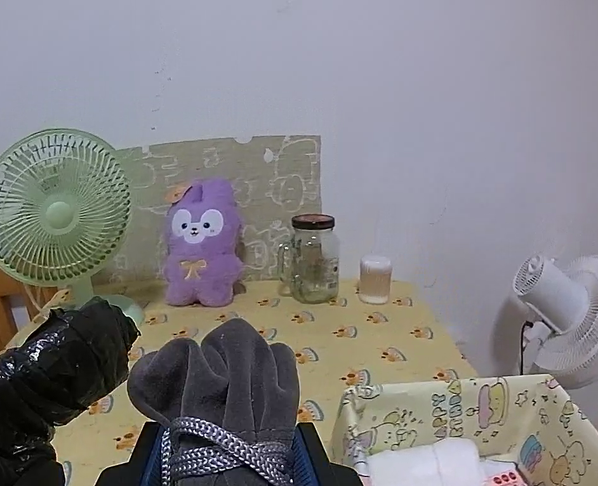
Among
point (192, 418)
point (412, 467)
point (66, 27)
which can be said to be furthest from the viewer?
point (66, 27)

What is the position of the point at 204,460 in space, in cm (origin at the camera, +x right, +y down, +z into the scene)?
(-2.3, 5.5, 8.7)

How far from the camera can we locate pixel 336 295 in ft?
2.215

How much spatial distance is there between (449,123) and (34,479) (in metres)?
0.817

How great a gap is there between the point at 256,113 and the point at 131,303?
1.335 ft

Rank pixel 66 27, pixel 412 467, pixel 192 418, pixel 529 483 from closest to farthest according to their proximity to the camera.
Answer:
pixel 192 418 < pixel 412 467 < pixel 529 483 < pixel 66 27

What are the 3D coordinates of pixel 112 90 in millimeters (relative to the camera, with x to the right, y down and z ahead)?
(-329, -309, 646)

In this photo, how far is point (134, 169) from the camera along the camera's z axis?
2.265ft

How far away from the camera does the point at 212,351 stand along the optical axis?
108 mm

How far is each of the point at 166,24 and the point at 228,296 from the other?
52.8cm

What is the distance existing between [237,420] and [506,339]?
954 millimetres

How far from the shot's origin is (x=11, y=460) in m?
0.085

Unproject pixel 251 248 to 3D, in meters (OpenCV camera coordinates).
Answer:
(-0.092, 0.010, 0.753)

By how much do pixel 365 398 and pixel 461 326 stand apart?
2.198 ft

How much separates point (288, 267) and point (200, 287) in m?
0.153

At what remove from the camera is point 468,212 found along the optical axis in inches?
30.55

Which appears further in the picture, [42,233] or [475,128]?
[475,128]

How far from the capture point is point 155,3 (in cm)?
61.4

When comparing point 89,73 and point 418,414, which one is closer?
point 418,414

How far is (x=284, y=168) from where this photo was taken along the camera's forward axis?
72.3 centimetres

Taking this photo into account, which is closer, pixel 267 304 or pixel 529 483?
pixel 529 483

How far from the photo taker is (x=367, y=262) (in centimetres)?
65.9

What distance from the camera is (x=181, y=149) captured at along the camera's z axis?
0.693 m
